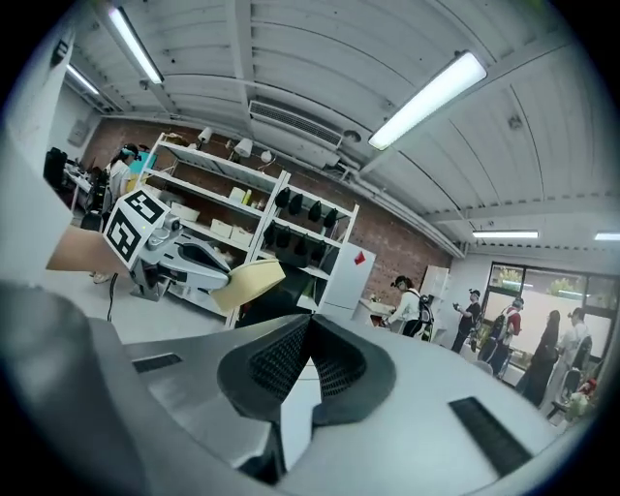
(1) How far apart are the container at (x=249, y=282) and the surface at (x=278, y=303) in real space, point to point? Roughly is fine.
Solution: around 1.5 meters
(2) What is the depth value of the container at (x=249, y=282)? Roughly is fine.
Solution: around 0.2 meters
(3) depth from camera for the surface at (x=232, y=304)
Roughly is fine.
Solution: around 0.2 meters
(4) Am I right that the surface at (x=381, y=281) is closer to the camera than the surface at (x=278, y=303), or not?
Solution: no
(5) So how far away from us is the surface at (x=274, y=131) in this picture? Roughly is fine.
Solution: around 1.8 meters
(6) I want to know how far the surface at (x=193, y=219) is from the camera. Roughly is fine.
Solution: around 1.7 meters
